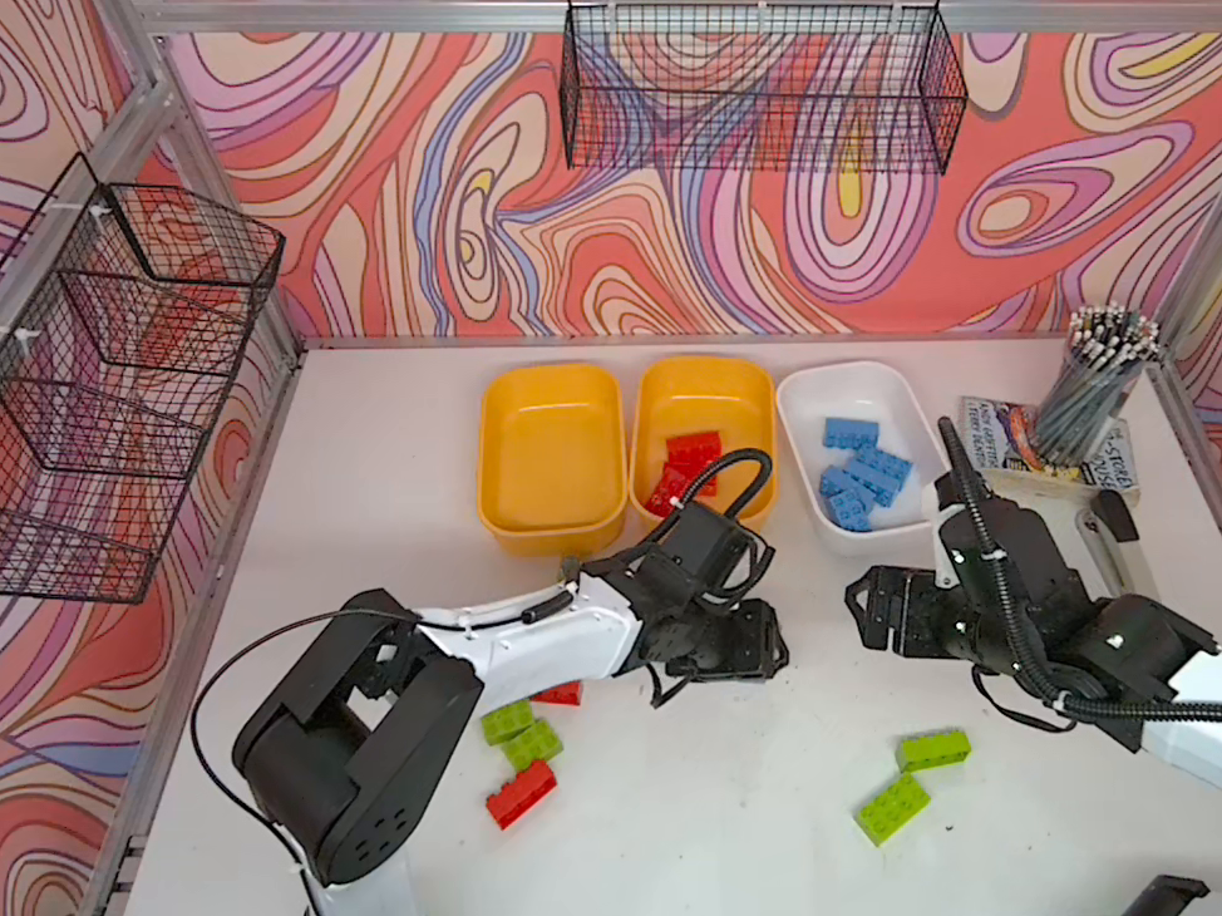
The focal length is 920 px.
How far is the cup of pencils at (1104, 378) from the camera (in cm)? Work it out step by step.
Physical span ≈ 17.3 cm
Endpoints: (1083, 452), (1124, 304)
Span in pixels = sqrt((1124 - 1083)^2 + (452 - 304)^2) = 154 px
Depth = focal length * physical span / span in pixels = 920 * 17.3 / 154 = 103.4 cm
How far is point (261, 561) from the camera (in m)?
1.050
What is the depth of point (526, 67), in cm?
99.7
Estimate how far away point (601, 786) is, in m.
0.869
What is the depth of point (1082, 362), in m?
0.979
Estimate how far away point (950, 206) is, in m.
1.145
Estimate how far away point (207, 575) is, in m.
1.064
